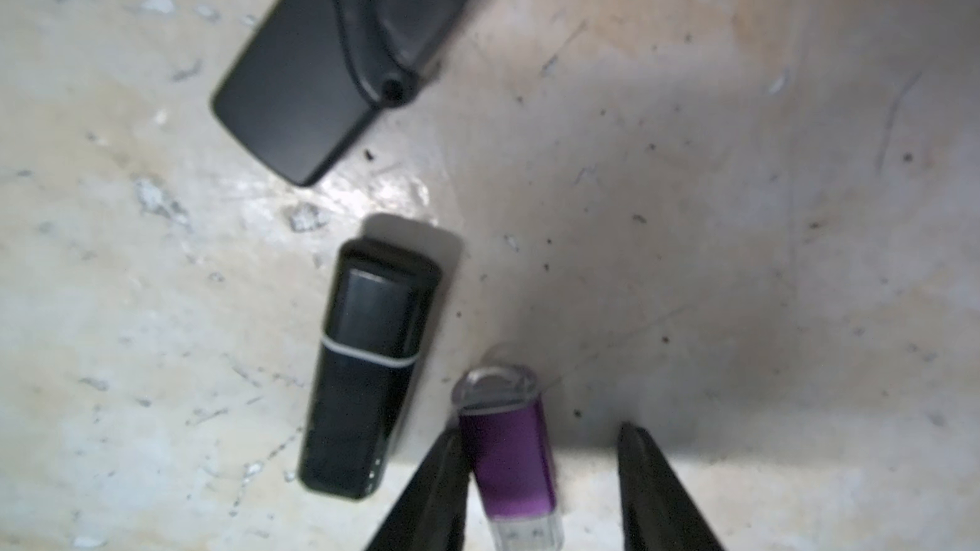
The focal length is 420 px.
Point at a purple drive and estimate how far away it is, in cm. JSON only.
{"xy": [498, 402], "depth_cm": 8.5}
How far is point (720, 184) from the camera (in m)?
0.073
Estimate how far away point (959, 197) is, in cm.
7.5
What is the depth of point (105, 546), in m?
0.108
